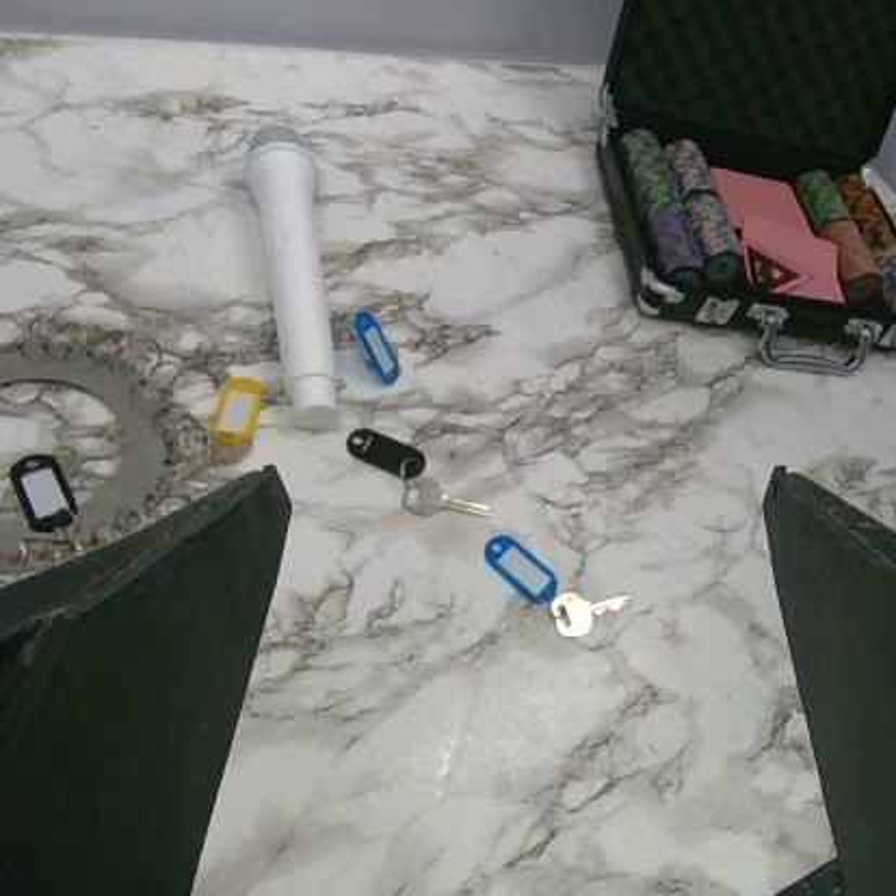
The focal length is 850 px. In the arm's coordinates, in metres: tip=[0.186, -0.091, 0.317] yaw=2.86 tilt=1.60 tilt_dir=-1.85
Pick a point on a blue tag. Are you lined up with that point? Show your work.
Blue tag: pixel (514, 561)
Going straight down, the gripper lands at: (310, 868)
Offset right in the image ≈ 0.085 m
Offset up in the image ≈ 0.163 m
Image right, in the arm's axes = (cos(yaw), sin(yaw)) = (cos(2.86), sin(2.86)) = (-0.961, 0.278)
Image up, in the arm's axes = (-sin(yaw), cos(yaw)) = (-0.278, -0.961)
Move = offset right · image right + offset up · image up = 0.085 · (-0.961, 0.278) + 0.163 · (-0.278, -0.961) = (-0.127, -0.133) m
New position = tip + move = (0.186, -0.091) + (-0.127, -0.133) = (0.059, -0.224) m
Distance to move = √((-0.127)² + (-0.133)²) = 0.184 m
Lined up (within 0.02 m)? 0.184 ≥ 0.02, so no
